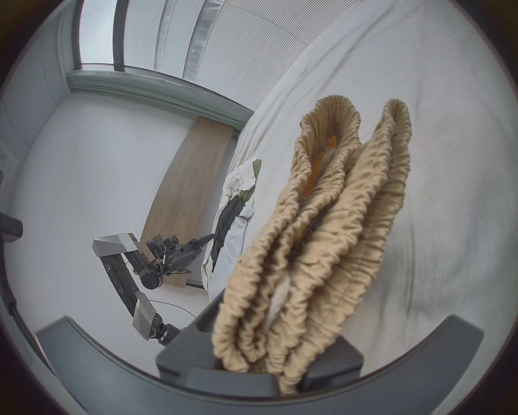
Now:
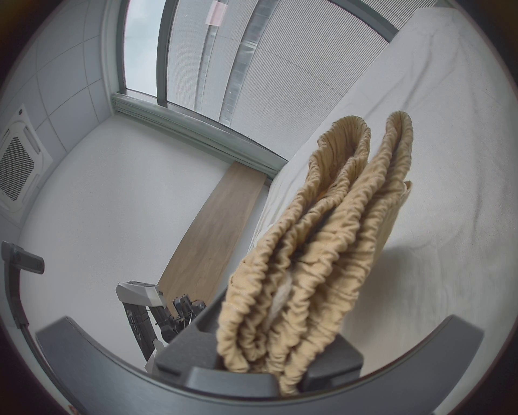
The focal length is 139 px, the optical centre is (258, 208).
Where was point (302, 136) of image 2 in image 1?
[267, 86]
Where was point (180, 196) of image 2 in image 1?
[147, 158]
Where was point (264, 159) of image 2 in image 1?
[230, 111]
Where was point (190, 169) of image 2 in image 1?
[153, 130]
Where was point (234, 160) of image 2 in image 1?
[199, 115]
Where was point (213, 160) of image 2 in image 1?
[176, 118]
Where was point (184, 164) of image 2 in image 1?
[146, 126]
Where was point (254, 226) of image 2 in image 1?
[225, 179]
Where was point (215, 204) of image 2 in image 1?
[183, 161]
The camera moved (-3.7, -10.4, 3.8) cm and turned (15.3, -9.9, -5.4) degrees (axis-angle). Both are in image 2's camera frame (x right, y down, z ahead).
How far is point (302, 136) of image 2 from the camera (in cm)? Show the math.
Match in image 1: (267, 86)
Lens distortion: too large to triangulate
Depth by eye ≈ 109.3 cm
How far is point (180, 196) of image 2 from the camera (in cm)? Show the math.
Match in image 1: (147, 158)
Lens distortion: too large to triangulate
Depth by eye ≈ 112.2 cm
